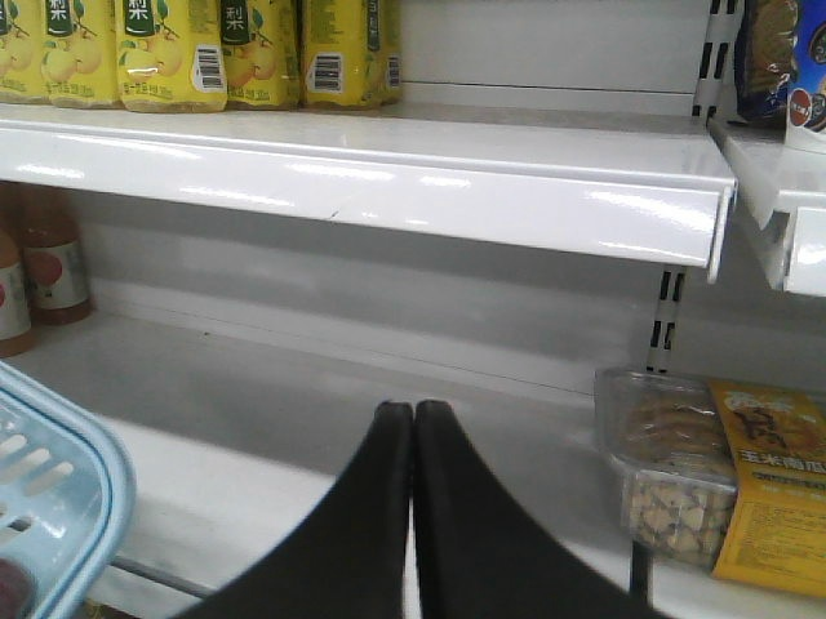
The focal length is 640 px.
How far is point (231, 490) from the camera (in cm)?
53.0
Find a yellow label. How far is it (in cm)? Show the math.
Position in the image: (776, 428)
Endpoints: (767, 387), (767, 586)
Apparent span = 586 - 387 = 199 px
Physical span ~ 15.2 cm
Distance from the camera = focal length * physical span / apparent span = 640 * 15.2 / 199 = 48.9 cm
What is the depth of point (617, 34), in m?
0.543
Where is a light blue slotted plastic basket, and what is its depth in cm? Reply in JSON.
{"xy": [65, 522], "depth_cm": 36.4}
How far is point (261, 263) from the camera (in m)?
0.760
